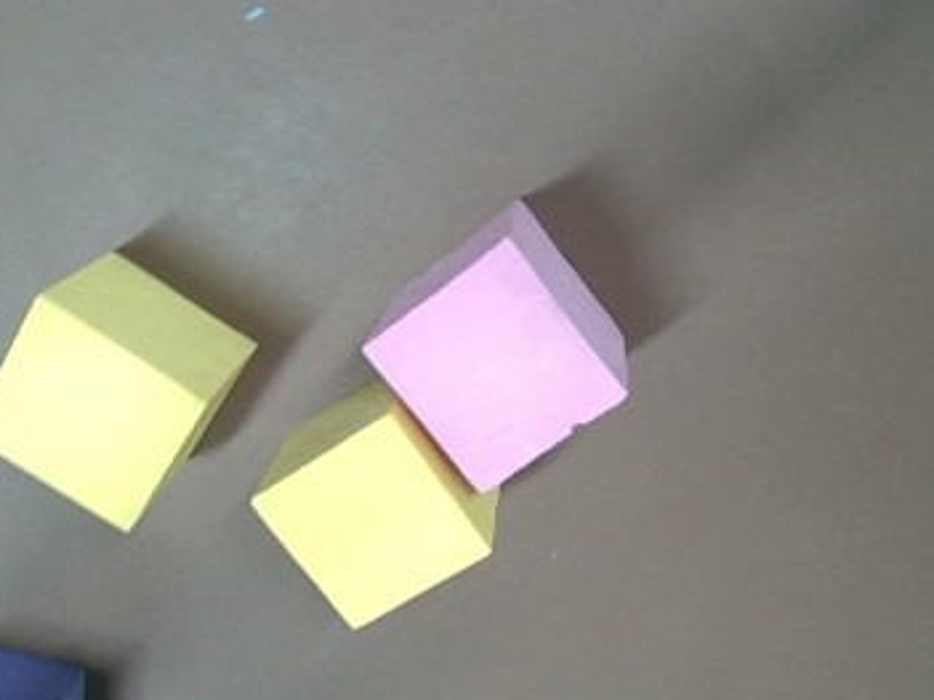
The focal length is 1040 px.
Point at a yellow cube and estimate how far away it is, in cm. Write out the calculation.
Position in the image: (115, 376)
Edges: (48, 482), (168, 287)
Size in the image = sqrt((168 - 48)^2 + (482 - 287)^2) = 229 px
Real size ≈ 8.1 cm
Distance from the camera = focal length * real size / size in the image = 1040 * 8.1 / 229 = 36.8 cm
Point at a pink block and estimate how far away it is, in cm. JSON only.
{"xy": [496, 344], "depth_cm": 32.2}
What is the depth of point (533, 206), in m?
0.37
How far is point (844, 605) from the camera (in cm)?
41.5
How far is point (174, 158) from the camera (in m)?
0.37
